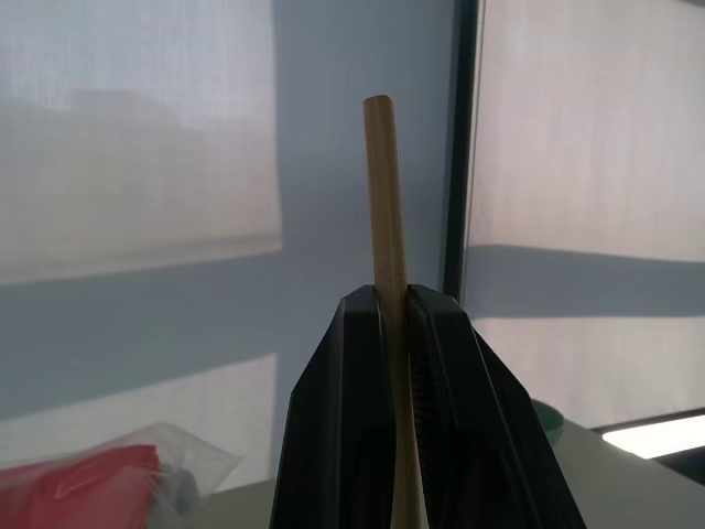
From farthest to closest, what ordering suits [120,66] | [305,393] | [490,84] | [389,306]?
1. [490,84]
2. [120,66]
3. [389,306]
4. [305,393]

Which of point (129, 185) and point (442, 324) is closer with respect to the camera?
point (442, 324)

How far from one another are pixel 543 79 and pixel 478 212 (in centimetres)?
29.3

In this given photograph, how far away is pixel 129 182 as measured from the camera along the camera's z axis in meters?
0.623

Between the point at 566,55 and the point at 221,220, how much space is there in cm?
74.2

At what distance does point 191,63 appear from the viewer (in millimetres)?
613

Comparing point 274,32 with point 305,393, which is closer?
point 305,393

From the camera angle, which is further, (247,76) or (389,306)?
(247,76)

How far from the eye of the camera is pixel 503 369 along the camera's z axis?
7.1cm

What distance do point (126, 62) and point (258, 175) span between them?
235 mm

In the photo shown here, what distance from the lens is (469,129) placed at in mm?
826

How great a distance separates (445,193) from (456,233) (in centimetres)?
8.1

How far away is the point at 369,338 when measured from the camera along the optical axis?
72mm

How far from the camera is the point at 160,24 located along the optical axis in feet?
1.917

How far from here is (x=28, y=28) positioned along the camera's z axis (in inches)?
20.77

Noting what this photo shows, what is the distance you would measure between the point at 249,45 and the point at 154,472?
0.577 m

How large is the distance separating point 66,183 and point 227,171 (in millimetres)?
219

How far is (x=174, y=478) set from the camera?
44.4 cm

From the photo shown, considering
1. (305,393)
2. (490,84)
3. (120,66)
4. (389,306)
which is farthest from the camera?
(490,84)

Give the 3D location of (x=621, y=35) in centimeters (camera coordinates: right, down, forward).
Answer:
(55.2, -47.8, 89.1)

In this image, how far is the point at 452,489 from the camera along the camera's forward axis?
6.4 centimetres

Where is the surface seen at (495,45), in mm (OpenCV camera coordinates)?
(260, -411, 802)

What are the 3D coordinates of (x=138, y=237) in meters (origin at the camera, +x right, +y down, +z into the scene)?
(-0.319, -0.043, 0.639)
